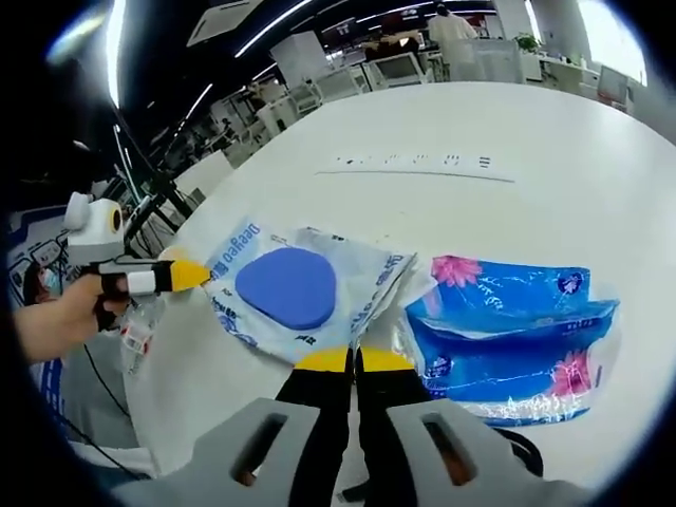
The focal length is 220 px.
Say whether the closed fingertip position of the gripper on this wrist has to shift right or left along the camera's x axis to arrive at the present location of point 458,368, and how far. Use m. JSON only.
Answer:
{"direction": "right", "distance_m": 0.052}

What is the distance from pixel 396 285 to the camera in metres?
0.139

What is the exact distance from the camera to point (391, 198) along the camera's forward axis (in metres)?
0.232

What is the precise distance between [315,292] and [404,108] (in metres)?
0.477

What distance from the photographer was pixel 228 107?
12.576ft

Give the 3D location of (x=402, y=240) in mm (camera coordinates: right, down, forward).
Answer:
(47, -6, 189)

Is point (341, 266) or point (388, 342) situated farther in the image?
point (341, 266)

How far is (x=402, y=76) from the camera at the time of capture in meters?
1.715

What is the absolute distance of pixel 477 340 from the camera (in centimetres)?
9.2

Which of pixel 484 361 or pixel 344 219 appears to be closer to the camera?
pixel 484 361

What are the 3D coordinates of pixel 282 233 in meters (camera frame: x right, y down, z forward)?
(-0.074, -0.015, 0.243)

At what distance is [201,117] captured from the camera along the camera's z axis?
3.655 meters

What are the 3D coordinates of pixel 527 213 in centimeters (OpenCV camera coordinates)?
(16.0, -3.0, 15.1)

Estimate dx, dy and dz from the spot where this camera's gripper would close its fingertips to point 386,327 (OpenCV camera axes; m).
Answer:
(0.014, 0.000, 0.016)

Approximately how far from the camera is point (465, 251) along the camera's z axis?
0.157 m

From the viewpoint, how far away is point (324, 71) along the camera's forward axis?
149.09 inches

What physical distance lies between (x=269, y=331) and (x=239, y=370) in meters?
0.060

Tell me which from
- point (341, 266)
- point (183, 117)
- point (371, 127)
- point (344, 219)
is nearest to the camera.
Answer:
point (341, 266)

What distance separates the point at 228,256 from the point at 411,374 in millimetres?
215

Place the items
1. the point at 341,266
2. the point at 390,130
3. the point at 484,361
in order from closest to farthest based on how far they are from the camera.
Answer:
the point at 484,361 < the point at 341,266 < the point at 390,130

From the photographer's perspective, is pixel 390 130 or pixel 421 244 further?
pixel 390 130

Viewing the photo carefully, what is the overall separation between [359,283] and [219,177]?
6.894 feet

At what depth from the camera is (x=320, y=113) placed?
0.720 m

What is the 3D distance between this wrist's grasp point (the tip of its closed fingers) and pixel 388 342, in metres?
0.019

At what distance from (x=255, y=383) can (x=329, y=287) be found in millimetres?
104

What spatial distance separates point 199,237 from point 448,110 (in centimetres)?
58.0

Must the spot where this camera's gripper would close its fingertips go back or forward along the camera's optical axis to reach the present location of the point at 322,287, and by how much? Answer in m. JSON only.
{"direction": "forward", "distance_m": 0.037}
